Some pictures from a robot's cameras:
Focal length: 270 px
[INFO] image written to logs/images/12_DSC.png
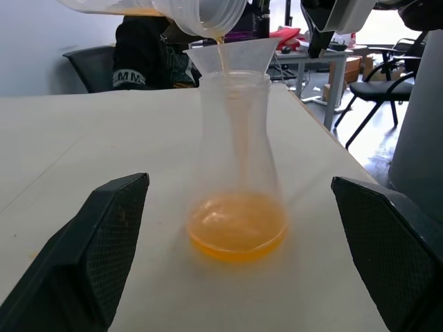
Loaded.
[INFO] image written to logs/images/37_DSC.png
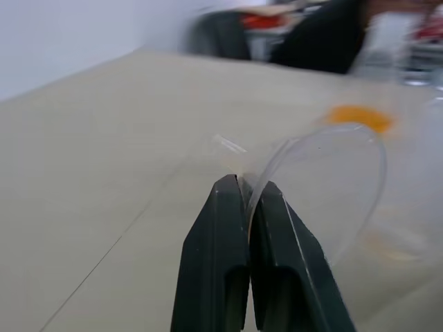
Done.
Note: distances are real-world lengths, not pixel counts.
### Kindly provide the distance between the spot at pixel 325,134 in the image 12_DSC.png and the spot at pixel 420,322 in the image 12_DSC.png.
40.6 cm

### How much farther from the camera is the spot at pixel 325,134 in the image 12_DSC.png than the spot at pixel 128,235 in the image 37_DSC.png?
18.1 cm

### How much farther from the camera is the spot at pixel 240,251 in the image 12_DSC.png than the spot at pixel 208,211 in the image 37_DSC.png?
13.8 cm

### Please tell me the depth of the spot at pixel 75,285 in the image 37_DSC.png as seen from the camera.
21.5 cm

